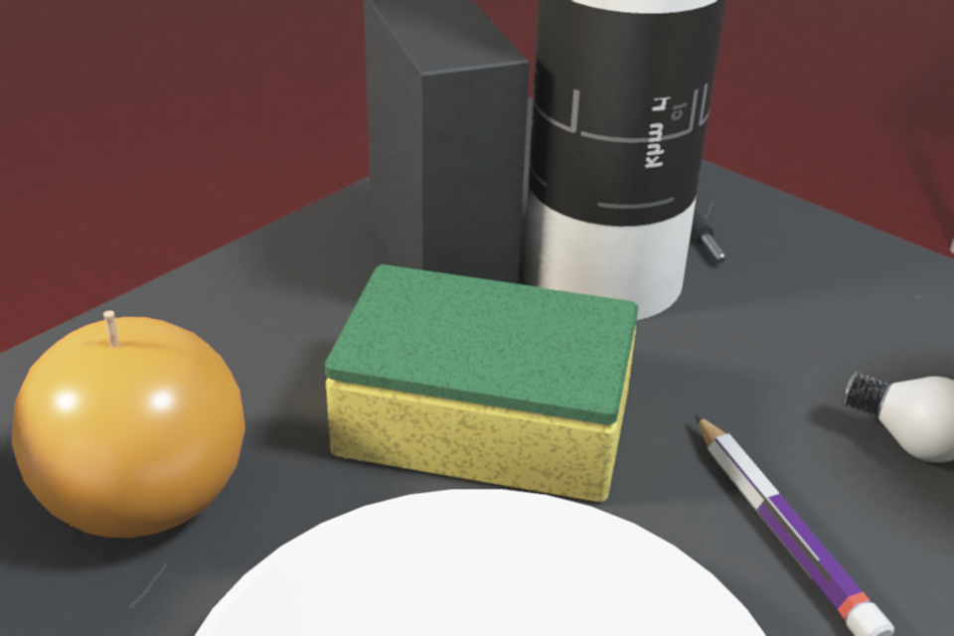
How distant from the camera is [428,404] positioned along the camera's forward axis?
335mm

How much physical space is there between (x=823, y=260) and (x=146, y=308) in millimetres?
256

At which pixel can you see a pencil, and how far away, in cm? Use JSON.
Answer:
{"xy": [796, 536], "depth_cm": 32.5}

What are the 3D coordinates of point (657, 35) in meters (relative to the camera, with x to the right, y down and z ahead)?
(0.055, -0.086, 0.355)

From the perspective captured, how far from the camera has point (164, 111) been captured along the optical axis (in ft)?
7.062

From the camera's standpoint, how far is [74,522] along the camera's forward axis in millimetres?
308

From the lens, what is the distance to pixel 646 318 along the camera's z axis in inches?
16.55

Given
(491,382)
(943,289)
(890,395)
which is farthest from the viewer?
(943,289)

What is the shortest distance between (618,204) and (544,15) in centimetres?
6.6

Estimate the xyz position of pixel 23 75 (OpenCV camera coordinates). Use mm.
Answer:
(-879, -471, 2265)

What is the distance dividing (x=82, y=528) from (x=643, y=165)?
203 mm

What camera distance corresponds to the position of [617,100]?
36.8 centimetres

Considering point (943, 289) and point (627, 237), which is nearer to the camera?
point (627, 237)

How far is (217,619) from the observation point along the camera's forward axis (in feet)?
0.920

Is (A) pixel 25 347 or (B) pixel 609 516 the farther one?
(A) pixel 25 347

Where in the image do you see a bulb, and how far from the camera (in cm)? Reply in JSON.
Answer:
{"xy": [910, 412], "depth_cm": 35.2}

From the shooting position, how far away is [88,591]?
31.3cm

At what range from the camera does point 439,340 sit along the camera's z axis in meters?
0.346

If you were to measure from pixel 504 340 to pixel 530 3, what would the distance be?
239.7 centimetres
